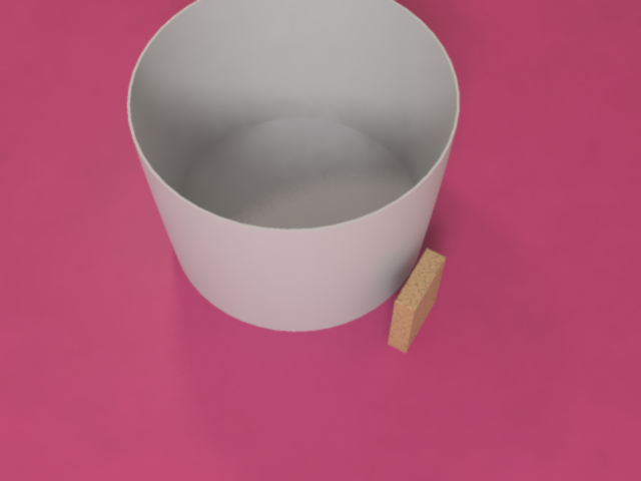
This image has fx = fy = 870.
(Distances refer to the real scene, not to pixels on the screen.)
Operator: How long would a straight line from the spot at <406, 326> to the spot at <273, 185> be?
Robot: 18.5 cm
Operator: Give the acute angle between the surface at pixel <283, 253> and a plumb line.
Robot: 2 deg
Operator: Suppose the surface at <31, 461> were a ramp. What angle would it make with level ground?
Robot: 0 deg
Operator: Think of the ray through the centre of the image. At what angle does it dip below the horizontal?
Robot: 59 deg
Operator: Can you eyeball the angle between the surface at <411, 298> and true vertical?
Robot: 90 deg
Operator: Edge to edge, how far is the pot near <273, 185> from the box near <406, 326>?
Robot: 1.0 cm
